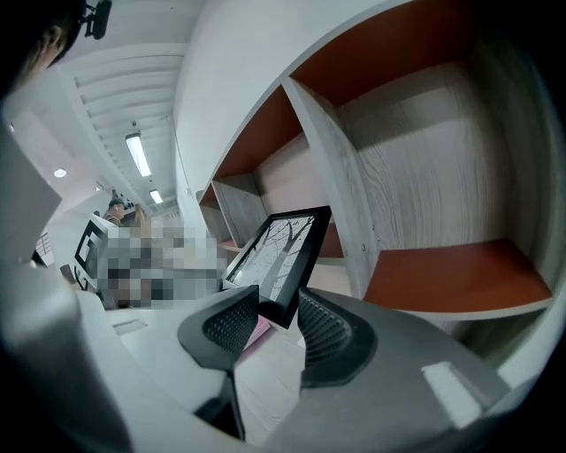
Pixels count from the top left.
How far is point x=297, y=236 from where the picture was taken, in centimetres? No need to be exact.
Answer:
Close to 14 centimetres.
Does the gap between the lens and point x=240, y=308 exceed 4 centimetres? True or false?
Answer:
True
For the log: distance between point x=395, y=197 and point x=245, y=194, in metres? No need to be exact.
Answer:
The distance is about 0.36 metres.
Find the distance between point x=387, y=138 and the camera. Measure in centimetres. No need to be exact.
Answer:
Close to 15 centimetres.
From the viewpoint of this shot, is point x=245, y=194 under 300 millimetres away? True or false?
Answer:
False
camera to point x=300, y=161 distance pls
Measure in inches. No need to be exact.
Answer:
Roughly 11 inches.
